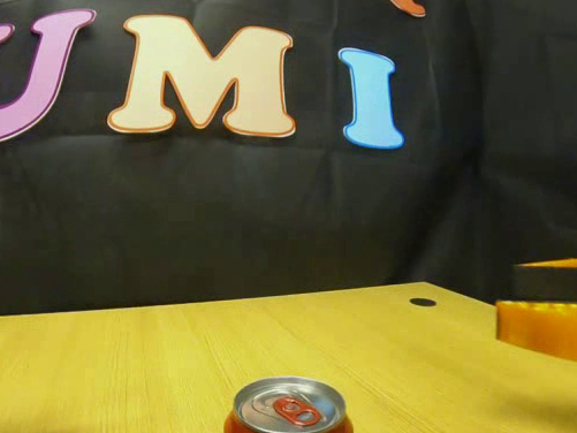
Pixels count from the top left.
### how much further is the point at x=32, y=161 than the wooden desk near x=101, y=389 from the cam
208 mm.

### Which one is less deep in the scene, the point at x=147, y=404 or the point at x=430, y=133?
The point at x=147, y=404.

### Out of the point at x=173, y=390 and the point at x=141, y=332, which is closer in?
The point at x=173, y=390.

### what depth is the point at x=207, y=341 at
445 mm.

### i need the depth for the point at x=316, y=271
739 mm.

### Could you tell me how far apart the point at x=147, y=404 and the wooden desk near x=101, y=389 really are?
60 mm.

